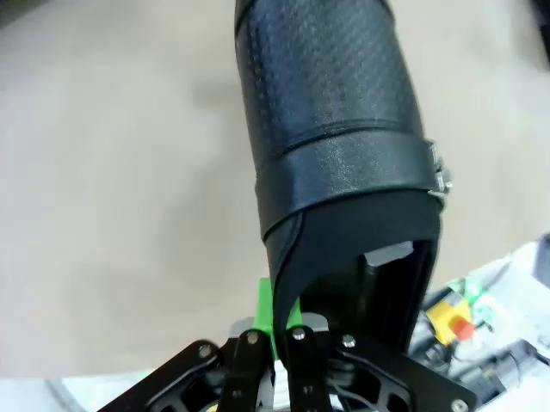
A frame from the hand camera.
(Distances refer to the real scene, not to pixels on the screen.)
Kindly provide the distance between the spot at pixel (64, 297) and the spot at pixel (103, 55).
0.245 m
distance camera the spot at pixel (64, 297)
Depth: 0.271 m.
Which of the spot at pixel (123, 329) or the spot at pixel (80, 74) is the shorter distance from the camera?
Looks like the spot at pixel (80, 74).
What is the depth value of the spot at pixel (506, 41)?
I'd say 0.275 m.
